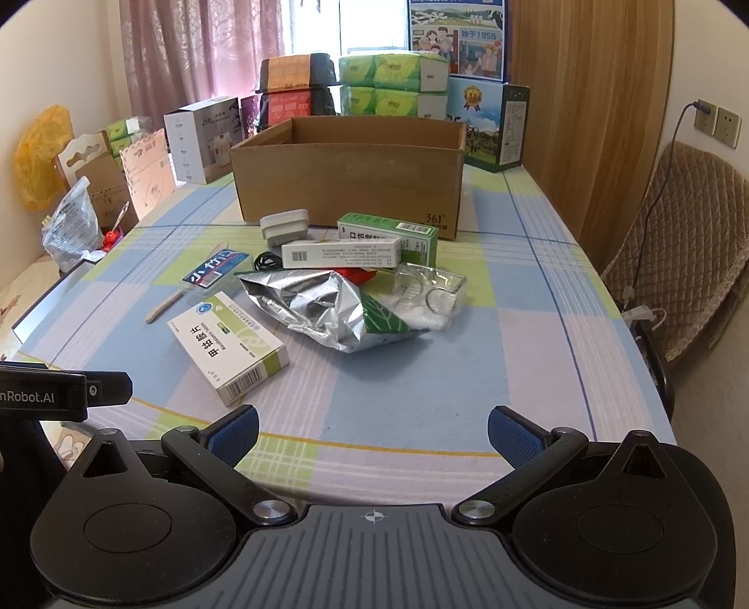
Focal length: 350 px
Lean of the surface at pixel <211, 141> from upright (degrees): 2
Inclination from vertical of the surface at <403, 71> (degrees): 1
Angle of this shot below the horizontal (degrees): 40
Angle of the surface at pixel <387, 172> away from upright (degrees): 2
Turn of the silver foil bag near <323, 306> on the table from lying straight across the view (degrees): 35
